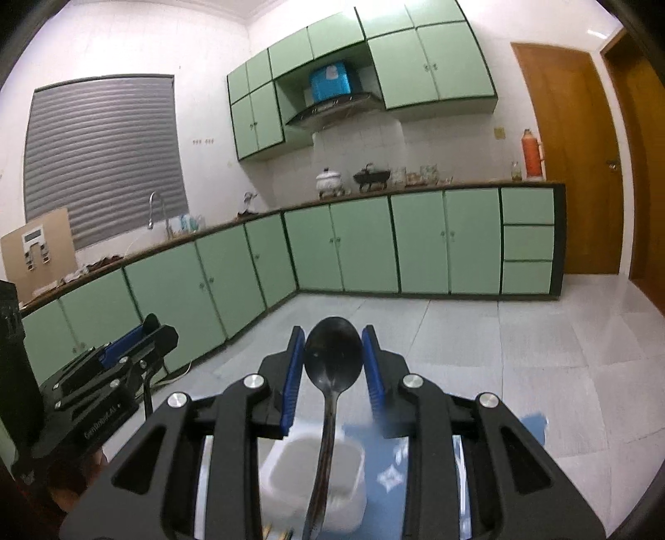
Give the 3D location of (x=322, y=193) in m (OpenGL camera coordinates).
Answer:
(-0.093, 0.664, -2.098)

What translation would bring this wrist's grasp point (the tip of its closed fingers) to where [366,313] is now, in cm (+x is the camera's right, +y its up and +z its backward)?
(22.7, -25.3, -160.9)

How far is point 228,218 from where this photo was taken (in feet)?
7.381

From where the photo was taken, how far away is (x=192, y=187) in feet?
6.236

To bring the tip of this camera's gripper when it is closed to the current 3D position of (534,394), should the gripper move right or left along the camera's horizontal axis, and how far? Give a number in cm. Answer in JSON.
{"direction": "right", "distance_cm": 83.1}

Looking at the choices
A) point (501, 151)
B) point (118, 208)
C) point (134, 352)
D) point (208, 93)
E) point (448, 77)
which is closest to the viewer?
point (134, 352)

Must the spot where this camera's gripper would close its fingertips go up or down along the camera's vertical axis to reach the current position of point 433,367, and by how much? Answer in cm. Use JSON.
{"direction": "down", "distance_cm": 41.7}

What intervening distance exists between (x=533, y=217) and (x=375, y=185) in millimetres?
1216

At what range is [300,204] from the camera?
2014 millimetres

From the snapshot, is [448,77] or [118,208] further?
[118,208]

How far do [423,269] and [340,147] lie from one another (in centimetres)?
138.3

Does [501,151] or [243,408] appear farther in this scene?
[501,151]

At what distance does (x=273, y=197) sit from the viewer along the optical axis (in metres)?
2.753

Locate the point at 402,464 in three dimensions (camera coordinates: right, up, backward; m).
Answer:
(0.087, -0.245, -0.247)

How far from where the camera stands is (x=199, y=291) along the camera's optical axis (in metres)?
1.423

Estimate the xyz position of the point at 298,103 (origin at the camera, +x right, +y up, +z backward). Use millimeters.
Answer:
(-343, 1643, -2081)

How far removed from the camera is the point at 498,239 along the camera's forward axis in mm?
1346

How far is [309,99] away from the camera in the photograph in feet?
7.013

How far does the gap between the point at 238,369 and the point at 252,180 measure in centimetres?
194.9

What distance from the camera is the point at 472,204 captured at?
1.361 meters

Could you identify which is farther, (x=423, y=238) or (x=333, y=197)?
(x=333, y=197)

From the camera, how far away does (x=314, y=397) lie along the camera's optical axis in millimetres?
1058

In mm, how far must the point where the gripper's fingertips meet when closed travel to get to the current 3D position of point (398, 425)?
69

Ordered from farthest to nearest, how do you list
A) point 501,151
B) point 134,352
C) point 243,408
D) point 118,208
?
1. point 501,151
2. point 118,208
3. point 134,352
4. point 243,408

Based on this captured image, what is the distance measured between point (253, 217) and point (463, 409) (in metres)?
1.963

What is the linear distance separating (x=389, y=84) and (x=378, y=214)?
958mm

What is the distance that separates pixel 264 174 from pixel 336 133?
94.2 cm
